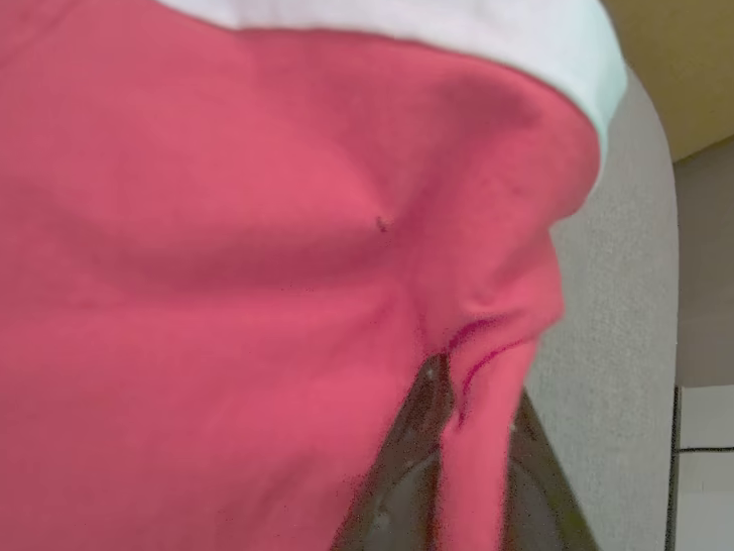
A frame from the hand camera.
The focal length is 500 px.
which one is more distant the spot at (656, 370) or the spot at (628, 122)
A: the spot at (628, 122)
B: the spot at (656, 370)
A: the spot at (628, 122)
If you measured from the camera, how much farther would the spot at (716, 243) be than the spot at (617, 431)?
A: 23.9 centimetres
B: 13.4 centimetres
A: 23.9 centimetres
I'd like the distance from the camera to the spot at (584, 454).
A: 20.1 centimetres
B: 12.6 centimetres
A: 20.1 centimetres
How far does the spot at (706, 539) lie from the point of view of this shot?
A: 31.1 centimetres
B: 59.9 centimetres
B: 59.9 centimetres
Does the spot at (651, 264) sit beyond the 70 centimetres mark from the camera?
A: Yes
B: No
B: No
